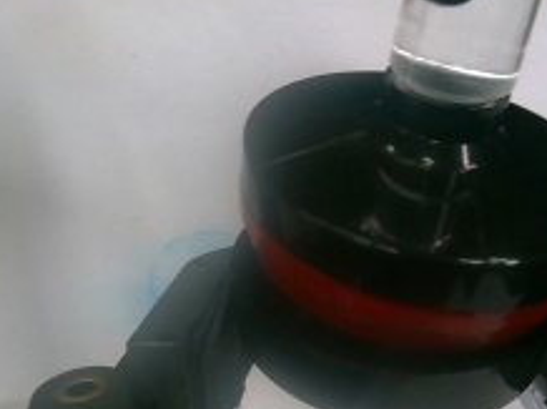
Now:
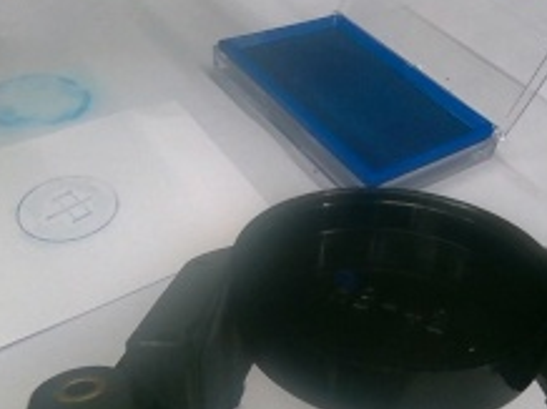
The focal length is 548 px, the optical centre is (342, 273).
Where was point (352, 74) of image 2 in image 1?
out of view
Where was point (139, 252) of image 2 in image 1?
out of view
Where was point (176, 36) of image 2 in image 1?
hidden
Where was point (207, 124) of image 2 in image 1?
hidden
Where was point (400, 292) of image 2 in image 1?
moved
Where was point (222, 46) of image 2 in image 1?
hidden
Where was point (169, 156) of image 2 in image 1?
hidden
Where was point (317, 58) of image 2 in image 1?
out of view
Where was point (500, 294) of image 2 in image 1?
on the gripper
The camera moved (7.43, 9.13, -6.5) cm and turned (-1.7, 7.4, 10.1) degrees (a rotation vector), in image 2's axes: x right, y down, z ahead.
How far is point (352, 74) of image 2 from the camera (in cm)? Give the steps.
Match in image 1: out of view, so can't triangulate
Estimated depth ~ 29.1 cm
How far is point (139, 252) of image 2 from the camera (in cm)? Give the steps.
Match in image 1: out of view, so can't triangulate
Estimated depth ~ 21.4 cm
